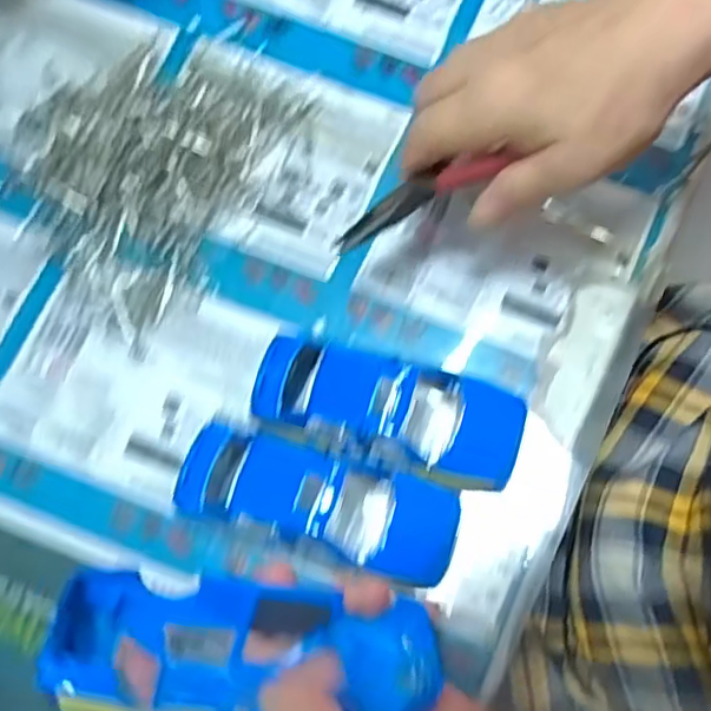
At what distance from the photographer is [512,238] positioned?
37.6 cm

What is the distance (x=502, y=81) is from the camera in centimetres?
29.3

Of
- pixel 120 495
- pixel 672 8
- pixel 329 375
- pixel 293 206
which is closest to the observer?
pixel 672 8

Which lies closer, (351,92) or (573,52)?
(573,52)

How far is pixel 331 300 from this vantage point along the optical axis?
0.388 meters

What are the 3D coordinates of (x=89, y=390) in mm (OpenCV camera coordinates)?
(-129, 21, 394)

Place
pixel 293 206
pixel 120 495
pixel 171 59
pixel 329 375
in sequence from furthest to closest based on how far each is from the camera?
pixel 171 59
pixel 293 206
pixel 120 495
pixel 329 375

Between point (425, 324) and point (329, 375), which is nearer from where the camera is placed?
point (329, 375)

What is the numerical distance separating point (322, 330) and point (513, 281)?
10.2 cm

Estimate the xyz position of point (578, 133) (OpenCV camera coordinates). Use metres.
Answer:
(0.089, -0.085, 0.279)

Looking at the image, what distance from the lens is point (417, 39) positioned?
1.399 feet

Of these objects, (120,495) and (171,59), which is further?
(171,59)

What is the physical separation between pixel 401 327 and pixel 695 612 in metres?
0.230

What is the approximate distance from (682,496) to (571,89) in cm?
23.9

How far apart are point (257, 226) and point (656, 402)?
259 mm

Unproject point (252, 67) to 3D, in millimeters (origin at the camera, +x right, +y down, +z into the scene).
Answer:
(-51, -157, 441)

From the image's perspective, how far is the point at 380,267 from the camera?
0.387m

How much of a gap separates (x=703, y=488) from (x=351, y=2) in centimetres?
34.1

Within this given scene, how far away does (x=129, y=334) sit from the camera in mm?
399

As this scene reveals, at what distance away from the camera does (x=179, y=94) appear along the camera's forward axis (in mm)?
442

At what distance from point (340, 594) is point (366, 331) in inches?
5.66

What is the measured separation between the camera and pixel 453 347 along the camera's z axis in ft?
1.213

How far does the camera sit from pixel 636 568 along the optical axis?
37.7 cm
